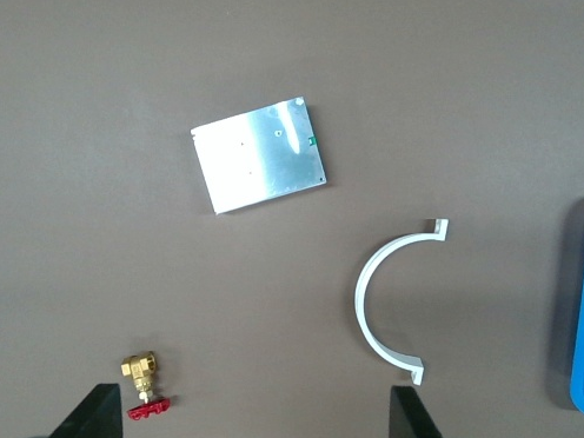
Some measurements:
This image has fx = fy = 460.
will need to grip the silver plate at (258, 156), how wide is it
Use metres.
Maybe 0.131 metres.
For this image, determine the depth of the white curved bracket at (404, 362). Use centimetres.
54.2 centimetres from the camera.
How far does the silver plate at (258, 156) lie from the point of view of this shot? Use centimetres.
It's roughly 50.7 centimetres from the lens.
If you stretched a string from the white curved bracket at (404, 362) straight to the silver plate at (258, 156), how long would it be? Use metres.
Close to 0.296 metres.
